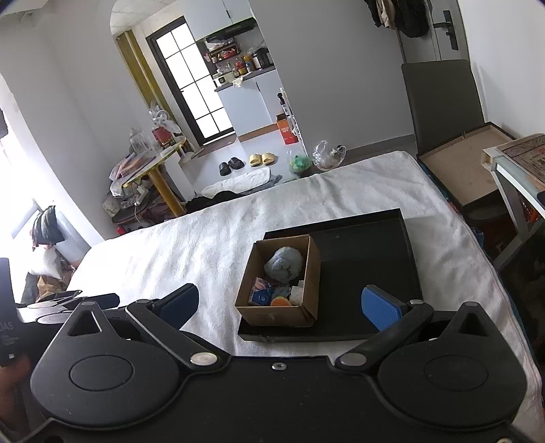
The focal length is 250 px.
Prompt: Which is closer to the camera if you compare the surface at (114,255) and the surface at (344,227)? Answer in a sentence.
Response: The surface at (344,227) is nearer the lens.

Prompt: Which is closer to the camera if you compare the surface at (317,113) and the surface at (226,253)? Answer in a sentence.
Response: The surface at (226,253) is nearer the lens.

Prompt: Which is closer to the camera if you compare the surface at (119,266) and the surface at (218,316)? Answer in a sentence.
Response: The surface at (218,316) is nearer the lens.

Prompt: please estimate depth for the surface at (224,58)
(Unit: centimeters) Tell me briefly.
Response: Approximately 257.8 cm.

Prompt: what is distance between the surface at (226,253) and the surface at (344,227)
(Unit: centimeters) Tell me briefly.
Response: About 38.9 cm, straight-line.

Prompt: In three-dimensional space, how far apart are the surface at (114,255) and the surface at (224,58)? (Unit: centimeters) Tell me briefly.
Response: Approximately 267.0 cm.

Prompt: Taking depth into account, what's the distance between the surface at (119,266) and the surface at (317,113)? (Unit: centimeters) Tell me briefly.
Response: 153.9 cm

